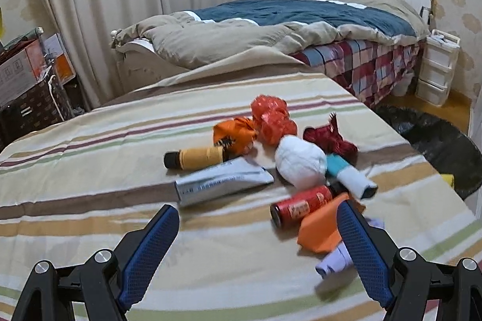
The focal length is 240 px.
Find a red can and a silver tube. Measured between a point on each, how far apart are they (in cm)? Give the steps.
Red can: at (301, 207), depth ≈ 18.7 cm
Silver tube: at (220, 186), depth ≈ 21.8 cm
Offset across the image ≈ 7.0 cm
Depth offset = 21.8 - 18.7 = 3.1 cm
Total distance = √(offset across the image² + depth offset²) = √(7.0² + 3.1²) = 7.7 cm
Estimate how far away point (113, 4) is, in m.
1.415
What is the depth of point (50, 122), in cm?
80.2
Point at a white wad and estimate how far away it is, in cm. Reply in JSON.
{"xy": [301, 163], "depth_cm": 21.9}
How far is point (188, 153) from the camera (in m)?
0.252
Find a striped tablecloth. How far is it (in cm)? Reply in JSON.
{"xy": [56, 233], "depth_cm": 18.6}
